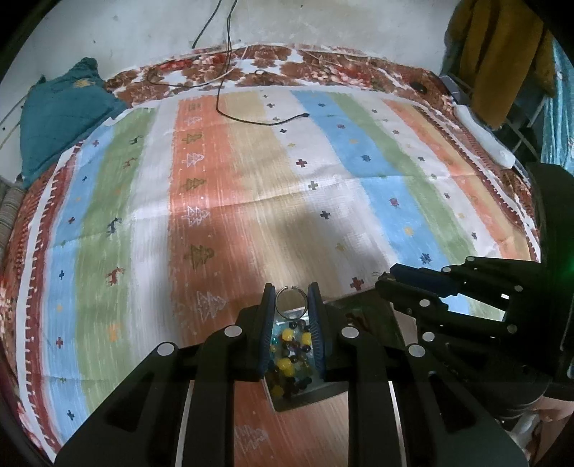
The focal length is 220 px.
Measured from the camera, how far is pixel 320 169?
1.241 ft

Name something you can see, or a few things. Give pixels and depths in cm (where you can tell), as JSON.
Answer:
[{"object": "metal jewelry box", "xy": [324, 390]}, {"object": "teal cushion", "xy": [60, 115]}, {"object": "black cable", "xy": [250, 120]}, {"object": "thin silver ring", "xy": [291, 291]}, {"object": "striped rug", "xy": [250, 187], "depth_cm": 34.1}]

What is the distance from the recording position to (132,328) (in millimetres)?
203

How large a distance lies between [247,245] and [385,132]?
47.6cm

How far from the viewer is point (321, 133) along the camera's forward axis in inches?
17.42

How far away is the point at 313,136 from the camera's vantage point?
0.43m

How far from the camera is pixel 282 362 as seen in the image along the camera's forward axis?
0.20 m

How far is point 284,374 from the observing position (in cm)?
20.0

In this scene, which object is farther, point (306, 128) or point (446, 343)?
point (306, 128)

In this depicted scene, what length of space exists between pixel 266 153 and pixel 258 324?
0.36m

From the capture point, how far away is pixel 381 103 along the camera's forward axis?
0.61 m

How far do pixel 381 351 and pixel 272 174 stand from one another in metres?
0.33

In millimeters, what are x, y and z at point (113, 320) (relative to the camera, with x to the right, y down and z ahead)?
(-229, 108, 201)

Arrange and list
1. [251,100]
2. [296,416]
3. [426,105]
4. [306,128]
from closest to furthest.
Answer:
[296,416], [306,128], [251,100], [426,105]

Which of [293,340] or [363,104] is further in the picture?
[363,104]

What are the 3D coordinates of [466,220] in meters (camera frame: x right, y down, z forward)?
(0.398, -0.038, 0.384)

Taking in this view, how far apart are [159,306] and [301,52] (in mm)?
950

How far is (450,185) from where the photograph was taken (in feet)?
1.44
